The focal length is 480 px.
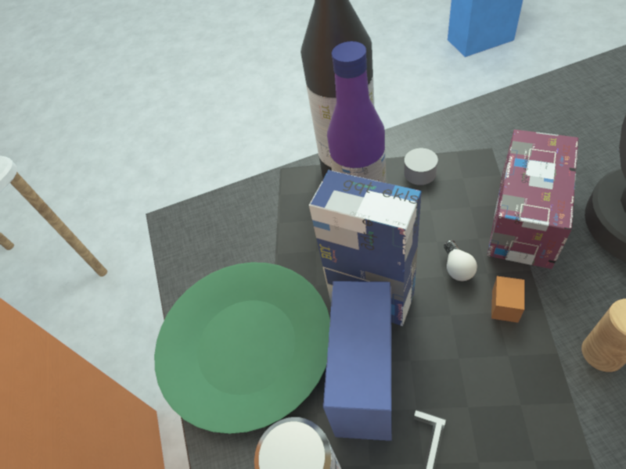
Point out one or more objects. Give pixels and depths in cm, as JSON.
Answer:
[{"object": "bottle", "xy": [355, 118], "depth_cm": 45.5}, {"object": "plate", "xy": [242, 347], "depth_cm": 51.2}, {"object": "box", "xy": [368, 234], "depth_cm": 39.5}, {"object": "block", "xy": [508, 299], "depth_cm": 47.6}]

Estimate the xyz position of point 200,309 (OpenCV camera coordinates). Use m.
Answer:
(-0.128, 0.085, 0.540)

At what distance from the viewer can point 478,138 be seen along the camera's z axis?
0.65 meters

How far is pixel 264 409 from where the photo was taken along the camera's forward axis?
0.46 meters

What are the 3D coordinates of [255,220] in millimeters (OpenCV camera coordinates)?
(-75, -19, 622)

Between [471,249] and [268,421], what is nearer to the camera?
[268,421]

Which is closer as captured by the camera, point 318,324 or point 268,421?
point 268,421

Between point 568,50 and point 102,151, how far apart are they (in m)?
1.76

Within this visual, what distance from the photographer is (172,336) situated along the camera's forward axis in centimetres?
51.8

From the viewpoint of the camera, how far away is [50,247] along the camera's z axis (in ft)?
5.00

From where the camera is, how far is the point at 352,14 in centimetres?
46.5

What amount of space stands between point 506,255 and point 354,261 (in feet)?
0.65

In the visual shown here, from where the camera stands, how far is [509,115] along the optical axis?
672mm

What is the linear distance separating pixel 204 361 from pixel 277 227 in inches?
7.49

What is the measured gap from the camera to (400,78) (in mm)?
1785

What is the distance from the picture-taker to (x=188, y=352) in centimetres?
51.4

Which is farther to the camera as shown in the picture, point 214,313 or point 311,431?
point 214,313

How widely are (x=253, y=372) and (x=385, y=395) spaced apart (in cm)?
17.2
